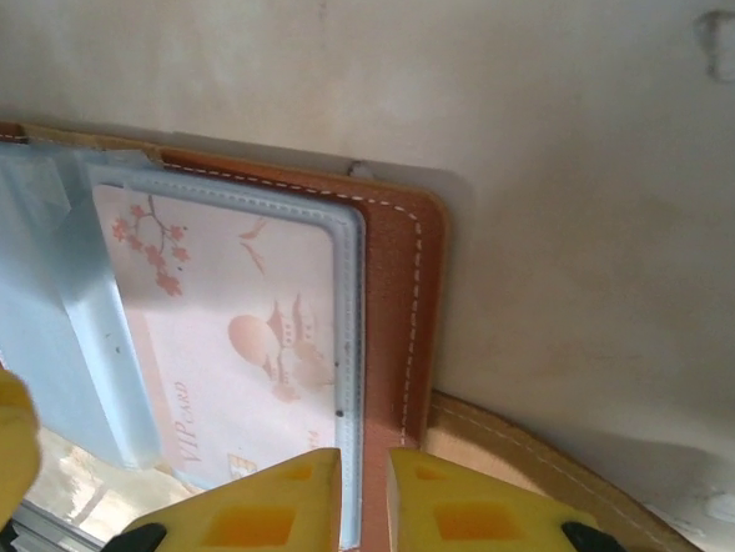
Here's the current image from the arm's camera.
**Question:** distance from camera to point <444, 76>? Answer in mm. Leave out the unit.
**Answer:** 70

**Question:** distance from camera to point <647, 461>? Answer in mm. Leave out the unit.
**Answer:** 85

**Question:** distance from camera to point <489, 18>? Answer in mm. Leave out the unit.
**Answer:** 65

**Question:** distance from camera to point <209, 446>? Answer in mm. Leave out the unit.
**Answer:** 130

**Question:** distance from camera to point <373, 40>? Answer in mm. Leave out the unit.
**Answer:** 72

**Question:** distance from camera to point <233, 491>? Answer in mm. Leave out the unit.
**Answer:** 72

